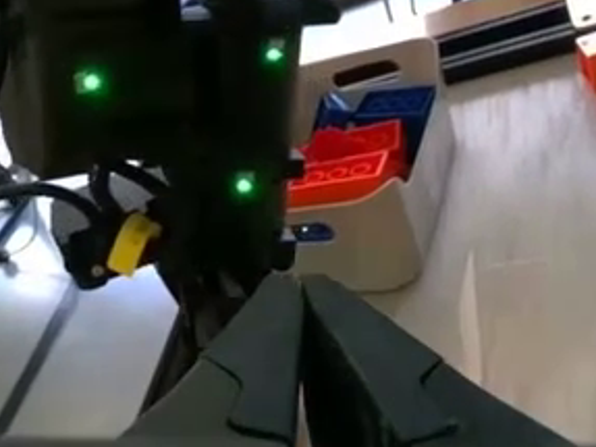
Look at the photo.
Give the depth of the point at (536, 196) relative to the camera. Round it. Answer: Around 46 cm.
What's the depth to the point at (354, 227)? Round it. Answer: Around 41 cm.
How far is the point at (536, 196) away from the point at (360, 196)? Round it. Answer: Around 12 cm.
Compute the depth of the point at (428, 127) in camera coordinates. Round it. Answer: Around 47 cm.
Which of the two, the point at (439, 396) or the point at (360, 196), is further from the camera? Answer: The point at (360, 196).
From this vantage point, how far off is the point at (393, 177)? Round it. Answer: Around 44 cm.
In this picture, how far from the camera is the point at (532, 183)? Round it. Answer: Around 47 cm.
